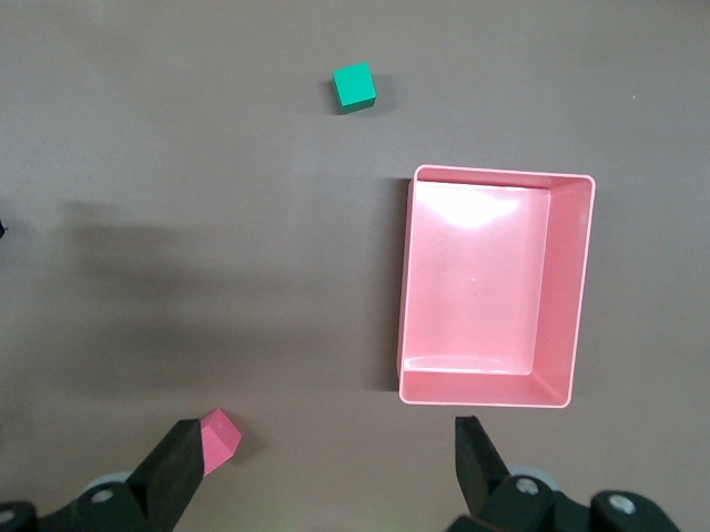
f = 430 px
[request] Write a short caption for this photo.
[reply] Robot gripper near a bin and blocks
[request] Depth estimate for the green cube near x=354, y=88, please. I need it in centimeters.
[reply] 58.1
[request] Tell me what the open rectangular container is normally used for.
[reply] Holding or storing small items
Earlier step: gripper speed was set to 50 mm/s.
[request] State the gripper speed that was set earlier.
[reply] 50 mm/s
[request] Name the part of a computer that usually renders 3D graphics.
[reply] The GPU (graphics card)
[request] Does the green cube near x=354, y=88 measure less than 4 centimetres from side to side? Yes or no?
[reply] no
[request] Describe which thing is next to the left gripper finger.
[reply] A pink block is next to the tip of the left gripper finger.
